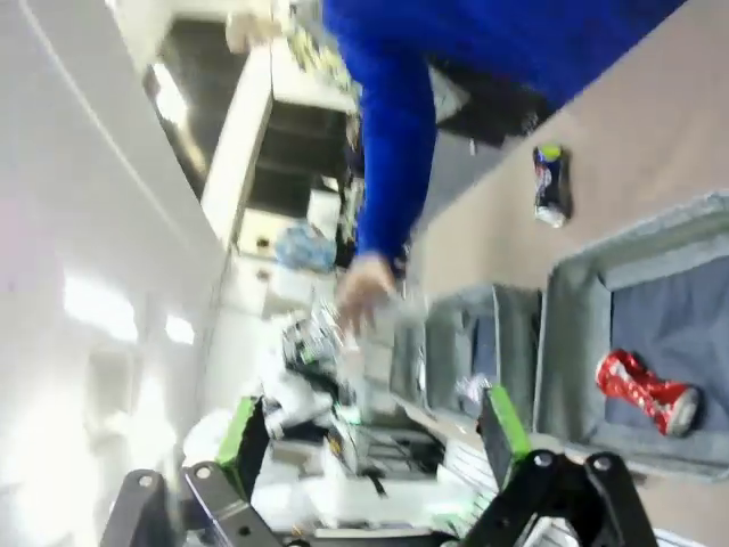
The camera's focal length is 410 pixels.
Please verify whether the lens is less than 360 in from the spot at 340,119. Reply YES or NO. YES
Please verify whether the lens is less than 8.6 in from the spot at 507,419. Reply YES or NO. YES
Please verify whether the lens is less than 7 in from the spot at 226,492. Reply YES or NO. YES
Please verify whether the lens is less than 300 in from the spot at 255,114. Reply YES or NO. YES
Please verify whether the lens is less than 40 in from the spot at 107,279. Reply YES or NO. NO
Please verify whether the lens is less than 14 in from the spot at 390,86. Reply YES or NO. NO
